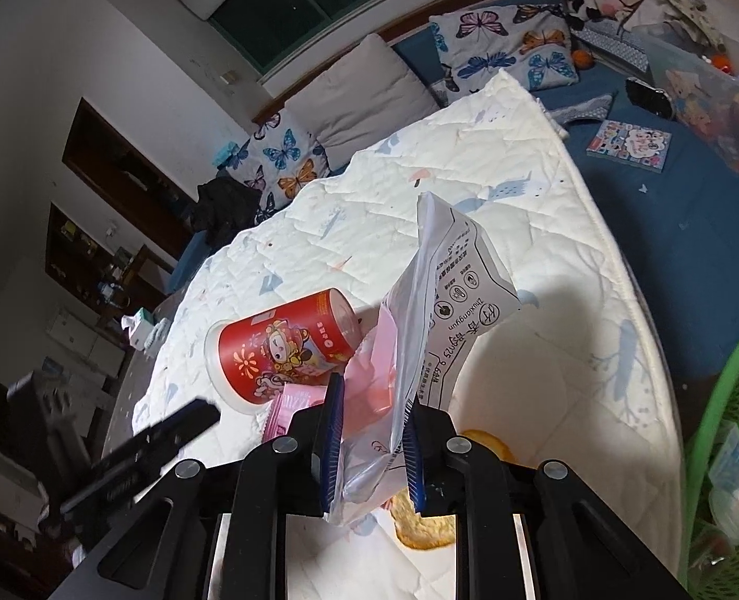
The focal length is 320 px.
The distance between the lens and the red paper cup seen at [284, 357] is 23.0 centimeters.
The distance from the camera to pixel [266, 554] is 4.0 centimeters.
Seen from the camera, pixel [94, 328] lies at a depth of 329.7 centimeters.
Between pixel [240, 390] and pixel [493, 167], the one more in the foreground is pixel [240, 390].
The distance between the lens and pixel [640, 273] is 40.2 centimeters.
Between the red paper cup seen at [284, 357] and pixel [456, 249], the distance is 15.5 centimeters.
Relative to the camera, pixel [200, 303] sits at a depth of 58.6 centimeters.
